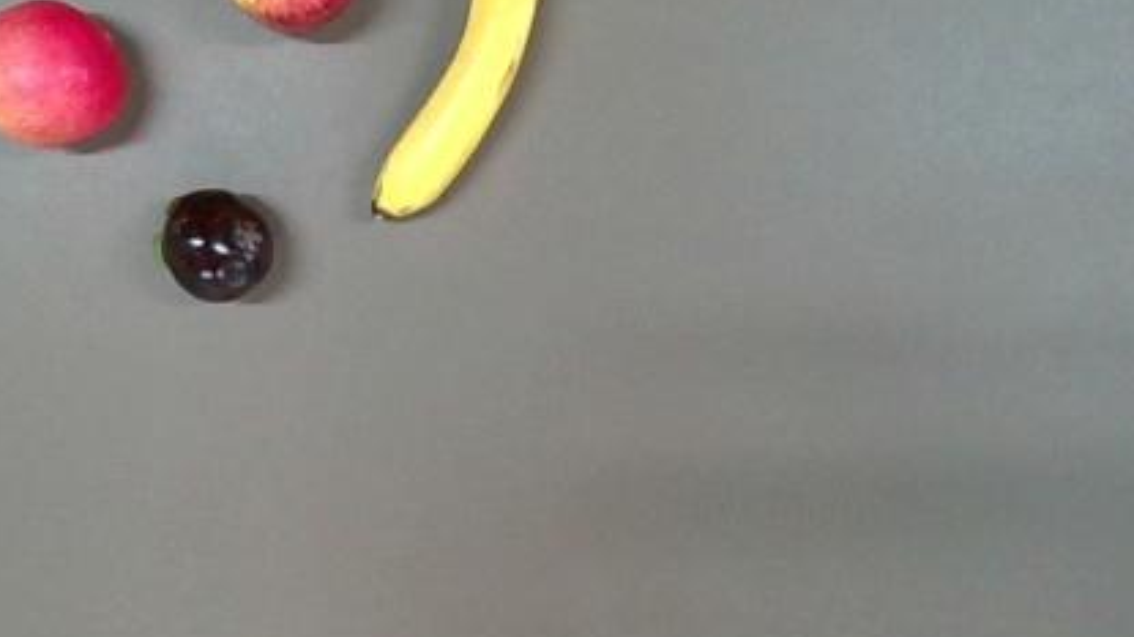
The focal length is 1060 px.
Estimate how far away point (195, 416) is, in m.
0.630
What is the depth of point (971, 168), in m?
0.580
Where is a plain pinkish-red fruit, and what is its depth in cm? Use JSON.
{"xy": [47, 83], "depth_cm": 53.5}
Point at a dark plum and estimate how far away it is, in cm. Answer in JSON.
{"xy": [217, 250], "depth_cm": 56.1}
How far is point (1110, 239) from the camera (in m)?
0.582
